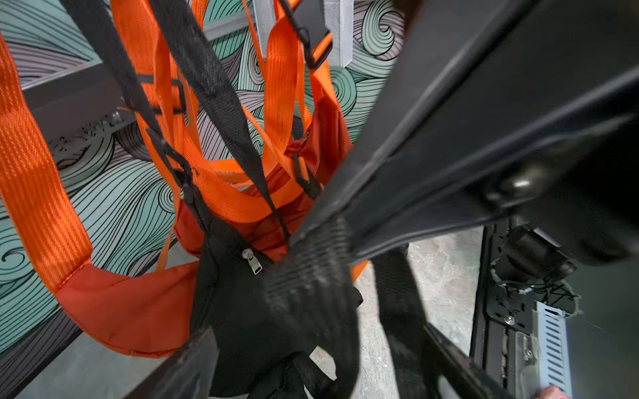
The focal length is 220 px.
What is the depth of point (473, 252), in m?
0.510
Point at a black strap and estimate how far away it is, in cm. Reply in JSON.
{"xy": [189, 47], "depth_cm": 12.9}
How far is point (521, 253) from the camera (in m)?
0.377
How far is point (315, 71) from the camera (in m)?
0.230
